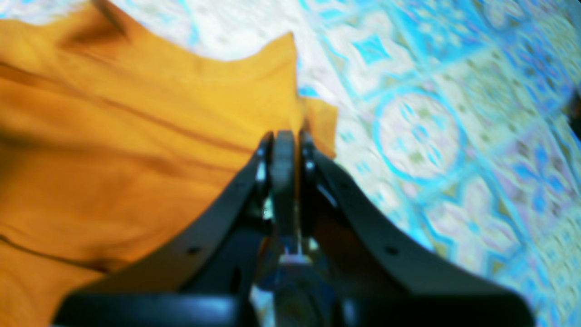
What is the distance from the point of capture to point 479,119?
0.232 m

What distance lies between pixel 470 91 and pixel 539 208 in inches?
4.82

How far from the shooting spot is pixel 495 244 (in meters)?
0.205

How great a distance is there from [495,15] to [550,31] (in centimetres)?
7.5

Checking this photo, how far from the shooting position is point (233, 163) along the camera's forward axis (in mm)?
157

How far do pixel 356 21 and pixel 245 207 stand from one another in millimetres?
230

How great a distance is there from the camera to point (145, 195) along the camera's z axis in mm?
149

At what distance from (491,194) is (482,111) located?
0.261 feet

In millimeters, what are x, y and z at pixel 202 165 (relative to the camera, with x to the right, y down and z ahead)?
(-55, 1, 157)

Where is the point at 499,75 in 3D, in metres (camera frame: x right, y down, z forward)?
(0.212, -0.091, 0.251)

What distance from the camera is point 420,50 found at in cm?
24.0

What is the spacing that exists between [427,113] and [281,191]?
0.626 ft

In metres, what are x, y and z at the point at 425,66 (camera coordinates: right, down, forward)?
(0.129, -0.094, 0.236)

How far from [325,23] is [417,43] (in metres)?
0.093

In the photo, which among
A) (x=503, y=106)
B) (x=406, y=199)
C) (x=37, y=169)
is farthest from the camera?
(x=503, y=106)

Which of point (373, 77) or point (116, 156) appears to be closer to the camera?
point (116, 156)

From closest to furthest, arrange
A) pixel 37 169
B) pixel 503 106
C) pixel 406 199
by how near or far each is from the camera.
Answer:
1. pixel 37 169
2. pixel 406 199
3. pixel 503 106

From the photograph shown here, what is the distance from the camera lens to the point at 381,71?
0.740ft

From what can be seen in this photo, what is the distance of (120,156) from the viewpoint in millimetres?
150

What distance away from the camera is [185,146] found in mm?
157

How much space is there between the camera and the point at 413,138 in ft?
0.705

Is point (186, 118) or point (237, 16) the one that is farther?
point (237, 16)
